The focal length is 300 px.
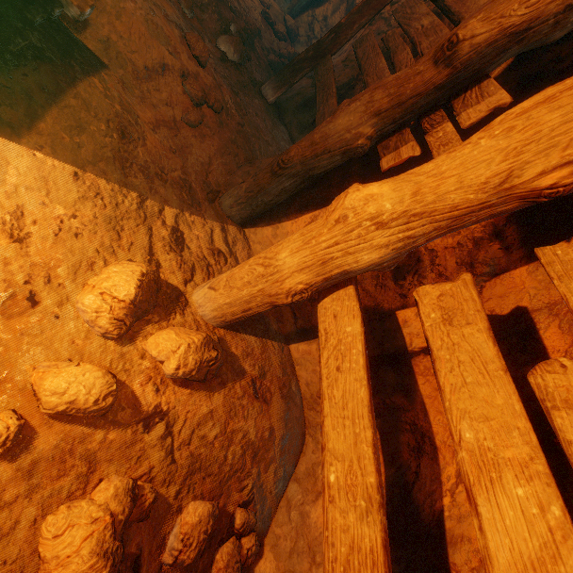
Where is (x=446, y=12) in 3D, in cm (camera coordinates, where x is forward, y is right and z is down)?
(258, 138, -235)

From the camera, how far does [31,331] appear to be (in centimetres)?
134

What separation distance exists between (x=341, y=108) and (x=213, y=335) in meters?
1.84

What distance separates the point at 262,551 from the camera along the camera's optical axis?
1.82 metres

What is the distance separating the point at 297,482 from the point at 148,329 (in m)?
1.46

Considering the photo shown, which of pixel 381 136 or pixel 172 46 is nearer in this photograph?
pixel 381 136

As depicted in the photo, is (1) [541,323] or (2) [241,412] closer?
(1) [541,323]

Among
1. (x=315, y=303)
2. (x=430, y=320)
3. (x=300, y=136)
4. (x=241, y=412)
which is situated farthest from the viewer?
(x=300, y=136)

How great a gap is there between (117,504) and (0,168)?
1.58 meters

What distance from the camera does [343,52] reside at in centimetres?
526

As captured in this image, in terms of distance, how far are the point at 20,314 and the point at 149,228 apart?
912 mm

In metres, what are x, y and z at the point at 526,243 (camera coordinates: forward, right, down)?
(1.70, 1.37, -0.24)

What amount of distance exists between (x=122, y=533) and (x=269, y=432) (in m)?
0.95

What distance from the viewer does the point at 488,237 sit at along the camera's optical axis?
187cm

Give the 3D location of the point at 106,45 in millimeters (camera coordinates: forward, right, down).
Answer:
(2243, -1316, -1761)

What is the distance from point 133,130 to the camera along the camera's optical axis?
2087 mm

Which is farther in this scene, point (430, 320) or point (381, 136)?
point (381, 136)

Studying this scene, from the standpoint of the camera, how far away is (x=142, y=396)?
156cm

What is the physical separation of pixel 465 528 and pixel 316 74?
14.7 feet

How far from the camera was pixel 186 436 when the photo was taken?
5.39 feet

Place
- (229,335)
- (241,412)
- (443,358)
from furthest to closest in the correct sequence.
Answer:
(229,335) > (241,412) > (443,358)

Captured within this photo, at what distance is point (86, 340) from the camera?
147 cm

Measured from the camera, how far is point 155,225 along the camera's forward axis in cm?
208
